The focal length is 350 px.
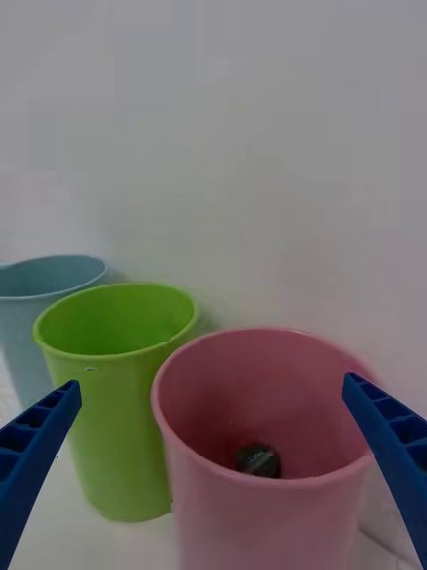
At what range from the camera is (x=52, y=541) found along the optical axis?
0.359 meters

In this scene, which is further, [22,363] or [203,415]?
[22,363]

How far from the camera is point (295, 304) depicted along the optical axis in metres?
0.340

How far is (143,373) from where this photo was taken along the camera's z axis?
0.302m

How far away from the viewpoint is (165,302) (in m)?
0.426

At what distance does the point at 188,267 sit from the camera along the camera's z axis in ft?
1.393

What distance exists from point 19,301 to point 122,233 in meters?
0.165

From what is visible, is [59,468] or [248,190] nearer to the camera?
[248,190]

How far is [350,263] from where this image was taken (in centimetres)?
29.3

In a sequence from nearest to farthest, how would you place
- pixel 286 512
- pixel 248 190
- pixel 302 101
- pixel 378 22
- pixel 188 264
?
1. pixel 286 512
2. pixel 378 22
3. pixel 302 101
4. pixel 248 190
5. pixel 188 264

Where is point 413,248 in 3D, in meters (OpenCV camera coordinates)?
(0.151, -0.029, 0.257)

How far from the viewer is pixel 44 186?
615 mm

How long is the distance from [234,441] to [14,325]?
288mm

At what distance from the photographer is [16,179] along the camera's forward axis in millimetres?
689

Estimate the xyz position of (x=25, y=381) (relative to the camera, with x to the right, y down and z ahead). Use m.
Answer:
(-0.243, 0.124, 0.458)

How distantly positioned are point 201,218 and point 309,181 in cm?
13.2

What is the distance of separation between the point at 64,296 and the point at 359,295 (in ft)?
1.054

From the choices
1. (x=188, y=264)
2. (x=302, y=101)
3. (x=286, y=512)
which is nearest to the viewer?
(x=286, y=512)

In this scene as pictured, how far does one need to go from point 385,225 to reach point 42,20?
533mm

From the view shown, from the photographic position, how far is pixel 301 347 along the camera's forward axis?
315 mm

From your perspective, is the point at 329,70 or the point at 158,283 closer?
the point at 329,70

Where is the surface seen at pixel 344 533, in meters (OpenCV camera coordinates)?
(0.087, 0.158, 0.222)

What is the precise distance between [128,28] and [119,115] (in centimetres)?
9.1
